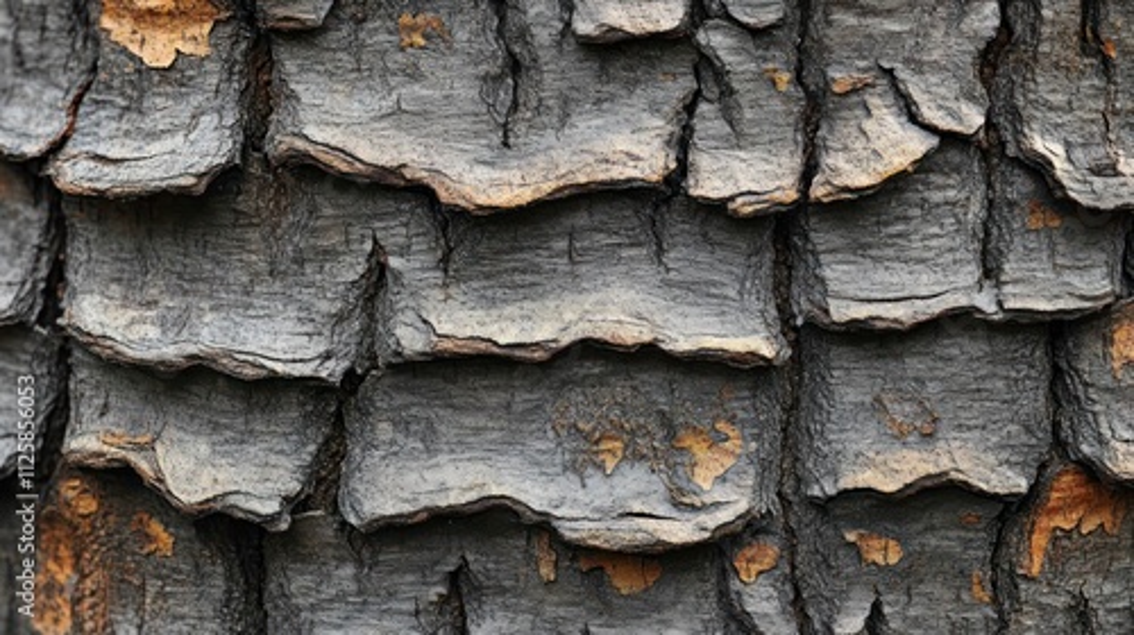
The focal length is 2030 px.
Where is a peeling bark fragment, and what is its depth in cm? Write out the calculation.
Position in the image: (559, 443)
Edges: (350, 443), (776, 447)
Size in the image = √((776 - 350)² + (447 - 443)²) = 426 px
Actual size ≈ 8.8 cm
Distance from the camera = focal length × actual size / size in the image = 2030 × 8.8 / 426 = 41.9 cm
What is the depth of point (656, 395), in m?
0.418
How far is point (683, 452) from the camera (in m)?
0.417
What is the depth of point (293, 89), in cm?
41.5
